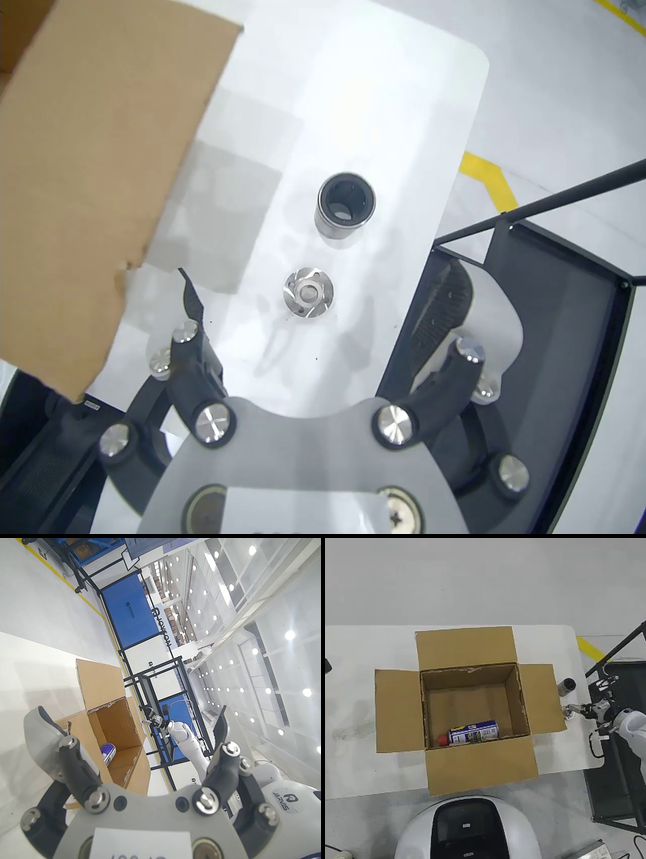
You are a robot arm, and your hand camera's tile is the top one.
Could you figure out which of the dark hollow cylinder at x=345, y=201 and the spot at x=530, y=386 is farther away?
Seen from the camera, of the dark hollow cylinder at x=345, y=201 and the spot at x=530, y=386 the further one is the spot at x=530, y=386.

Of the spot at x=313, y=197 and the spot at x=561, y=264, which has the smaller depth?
Comparing the spot at x=313, y=197 with the spot at x=561, y=264, the nearer to the camera is the spot at x=313, y=197.

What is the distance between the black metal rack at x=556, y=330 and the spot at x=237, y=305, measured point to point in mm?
The Euclidean distance from the black metal rack at x=556, y=330 to the spot at x=237, y=305 measures 674 mm.

